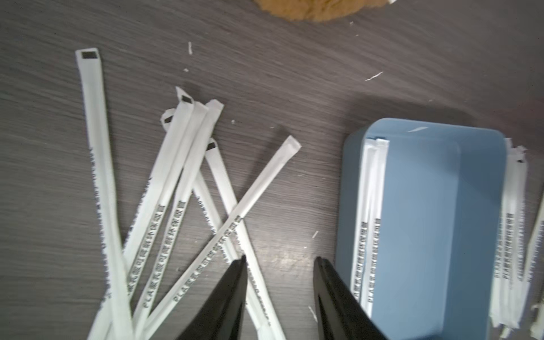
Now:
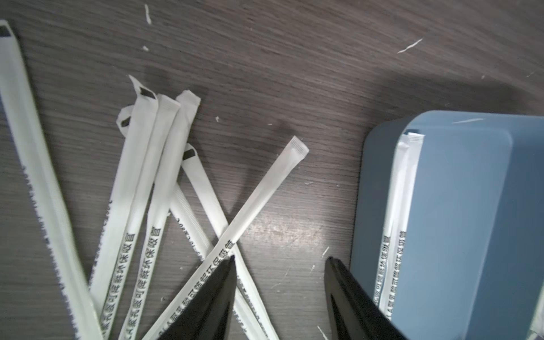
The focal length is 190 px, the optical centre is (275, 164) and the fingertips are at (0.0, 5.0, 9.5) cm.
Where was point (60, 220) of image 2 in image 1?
[109, 191]
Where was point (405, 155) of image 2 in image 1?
[375, 155]
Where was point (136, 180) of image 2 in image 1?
[170, 163]
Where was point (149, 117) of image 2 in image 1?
[186, 116]
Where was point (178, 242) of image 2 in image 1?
[196, 218]
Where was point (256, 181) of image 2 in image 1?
[259, 171]
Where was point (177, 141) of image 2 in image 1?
[204, 134]
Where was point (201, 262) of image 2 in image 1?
[213, 236]
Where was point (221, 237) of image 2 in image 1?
[231, 214]
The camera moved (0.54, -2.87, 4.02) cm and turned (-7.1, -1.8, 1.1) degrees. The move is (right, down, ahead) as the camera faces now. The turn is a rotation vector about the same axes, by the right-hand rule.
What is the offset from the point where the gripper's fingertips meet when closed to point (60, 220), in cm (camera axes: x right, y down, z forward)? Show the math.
In image 1: (109, 191)
Lens distortion: small
Without the rotation = (109, 191) rotated by (7.1, 1.8, -1.1) degrees = (121, 170)
Disparity in x = 121 − 60 = 61 px
Pixels from centre = 121 − 275 = -154 px
Depth = (focal length × move right − pixels from centre × move ahead) / disparity = (190 × 0.54 − (-154) × 4.02) / 61 = (102.6 − (-619.08)) / 61 = 721.68 / 61 = 11.8 cm
Right of the camera ≈ -13.4 cm
Down from the camera ≈ 3.2 cm
From the fingertips = (right, down, depth) − fingertips = (-13.4, 3.2, 11.8) − (0.0, 5.0, 9.5) = (-13.4, -1.8, 2.3) cm
Is that point where the fingertips would close? no
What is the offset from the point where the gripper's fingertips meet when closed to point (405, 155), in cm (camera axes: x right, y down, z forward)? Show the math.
In image 1: (375, 155)
Lens distortion: small
Without the rotation = (375, 155) rotated by (7.1, 1.8, -1.1) degrees = (384, 129)
Disparity in y = 129 − 155 = -26 px
Pixels from centre = 129 − 164 = -35 px
Depth = (focal length × move down − pixels from centre × move ahead) / disparity = (190 × (-2.87) − (-35) × 4.02) / (-26) = (-545.3 − (-140.7)) / (-26) = -404.6 / (-26) = 15.6 cm
Right of the camera = (x − centre x) × depth / focal length = (405 − 275) × 15.6 / 190 = 10.7 cm
Down from the camera = (y − centre y) × depth / focal length = (155 − 164) × 15.6 / 190 = -0.7 cm
From the fingertips = (right, down, depth) − fingertips = (10.7, -0.7, 15.6) − (0.0, 5.0, 9.5) = (10.7, -5.7, 6.1) cm
Is that point where the fingertips would close? no
